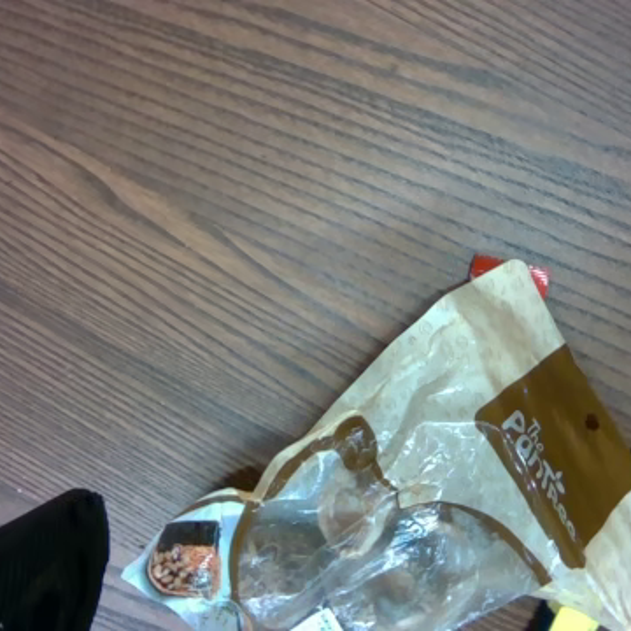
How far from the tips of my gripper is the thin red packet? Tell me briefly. Around 178 millimeters, I'd say.
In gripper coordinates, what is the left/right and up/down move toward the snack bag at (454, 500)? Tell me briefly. Move 27 millimeters to the right and 92 millimeters down.
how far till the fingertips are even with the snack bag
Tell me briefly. 104 millimeters along the approach axis.
